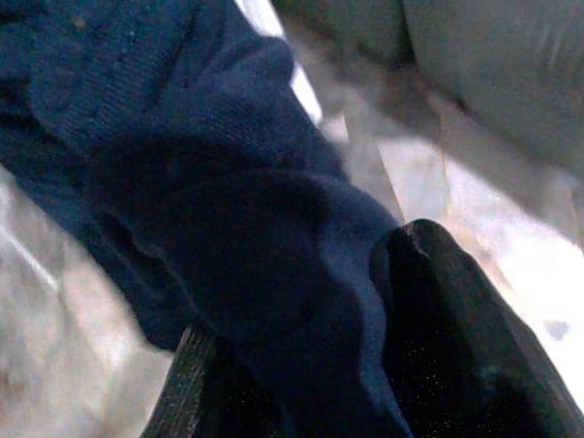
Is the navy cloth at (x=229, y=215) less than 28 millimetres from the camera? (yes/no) No
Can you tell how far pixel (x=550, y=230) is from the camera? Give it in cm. 75.8 centimetres
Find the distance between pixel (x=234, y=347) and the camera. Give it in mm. 65 millimetres
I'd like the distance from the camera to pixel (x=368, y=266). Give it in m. 0.078 metres
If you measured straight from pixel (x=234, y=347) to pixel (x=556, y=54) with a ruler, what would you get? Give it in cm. 67.0 centimetres
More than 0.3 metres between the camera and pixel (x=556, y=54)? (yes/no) Yes
